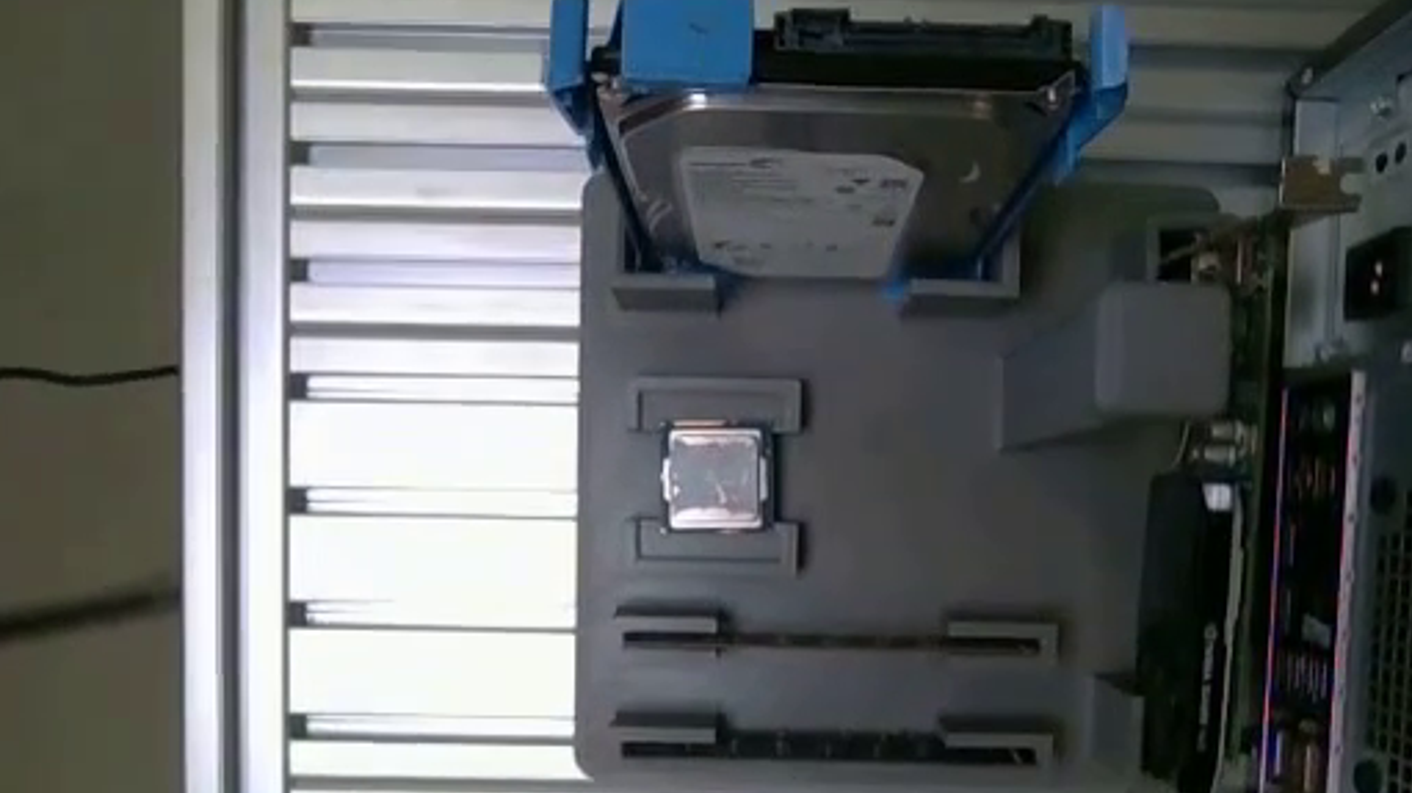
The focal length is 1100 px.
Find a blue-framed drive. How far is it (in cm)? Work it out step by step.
Pixel: (811, 147)
Edge pixels: (570, 123), (1083, 150)
Size in pixels = √((1083 - 570)² + (150 - 123)²) = 514 px
Real size ≈ 11.3 cm
Distance from the camera = focal length × real size / size in pixels = 1100 × 11.3 / 514 = 24.2 cm
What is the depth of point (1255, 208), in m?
0.374
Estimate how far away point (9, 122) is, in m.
1.169
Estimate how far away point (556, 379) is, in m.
0.374
